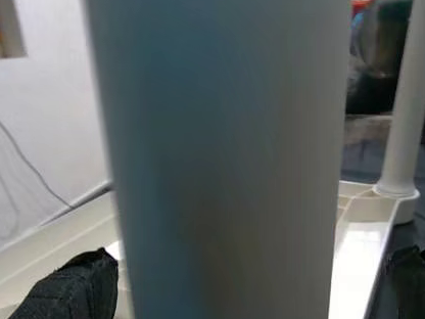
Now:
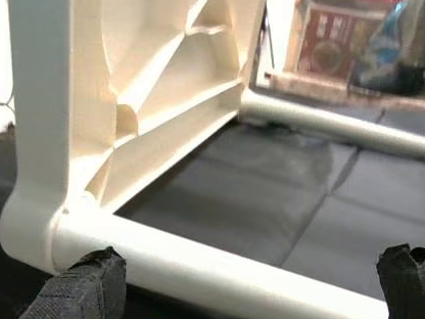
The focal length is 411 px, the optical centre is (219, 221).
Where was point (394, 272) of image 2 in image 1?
on the gripper
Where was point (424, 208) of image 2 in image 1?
out of view
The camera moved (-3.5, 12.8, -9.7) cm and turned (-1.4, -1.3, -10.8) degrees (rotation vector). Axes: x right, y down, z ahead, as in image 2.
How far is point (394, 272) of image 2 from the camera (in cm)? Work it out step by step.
Same point in image 1: it moves with the camera, so can't triangulate
Depth by eye ≈ 9.7 cm
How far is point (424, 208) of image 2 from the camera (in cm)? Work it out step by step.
Same point in image 1: out of view, so can't triangulate
Depth by eye ≈ 44.8 cm
